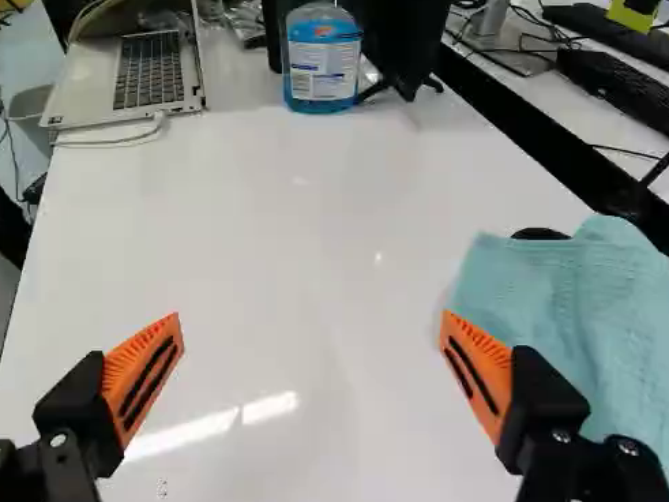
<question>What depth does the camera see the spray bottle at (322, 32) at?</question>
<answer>About 0.397 metres from the camera.</answer>
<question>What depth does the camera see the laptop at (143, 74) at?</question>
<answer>About 0.500 metres from the camera.</answer>
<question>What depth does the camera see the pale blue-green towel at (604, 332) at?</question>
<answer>About 0.244 metres from the camera.</answer>
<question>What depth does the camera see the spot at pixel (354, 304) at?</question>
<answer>About 0.287 metres from the camera.</answer>
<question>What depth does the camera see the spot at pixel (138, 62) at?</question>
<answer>About 0.523 metres from the camera.</answer>
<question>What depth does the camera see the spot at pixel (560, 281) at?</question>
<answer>About 0.284 metres from the camera.</answer>
